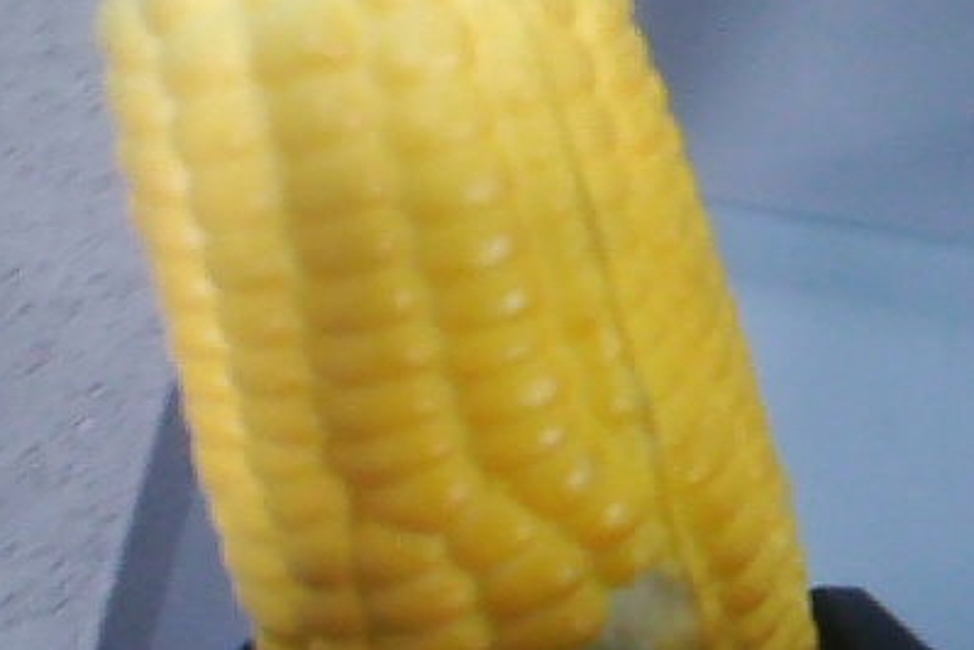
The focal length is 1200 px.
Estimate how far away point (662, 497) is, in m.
0.09
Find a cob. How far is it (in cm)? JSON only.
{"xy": [484, 450], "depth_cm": 8.4}
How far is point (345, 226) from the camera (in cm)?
8.2
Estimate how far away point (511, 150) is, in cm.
8.3
